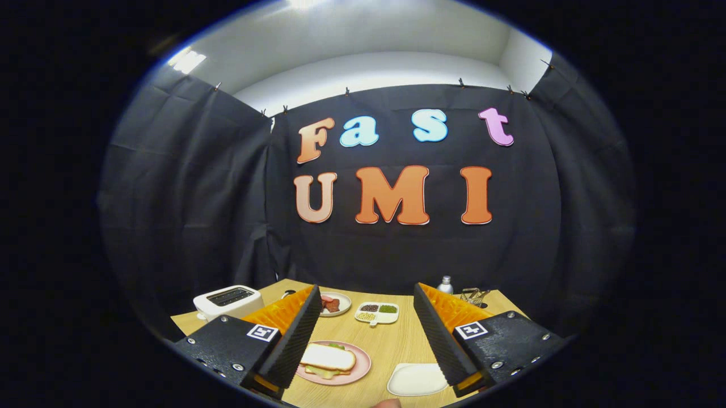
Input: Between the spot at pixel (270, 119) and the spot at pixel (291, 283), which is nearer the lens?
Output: The spot at pixel (291, 283)
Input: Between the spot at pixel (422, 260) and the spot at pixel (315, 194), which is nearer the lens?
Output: The spot at pixel (422, 260)
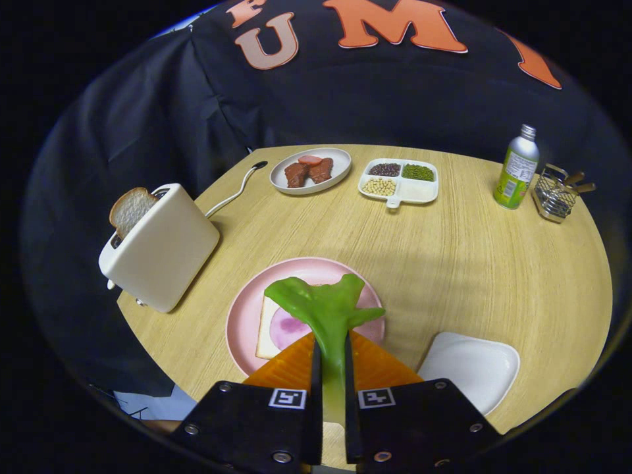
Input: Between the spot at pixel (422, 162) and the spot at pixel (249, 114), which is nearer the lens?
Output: The spot at pixel (422, 162)
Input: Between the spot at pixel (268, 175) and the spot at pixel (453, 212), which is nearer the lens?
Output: The spot at pixel (453, 212)
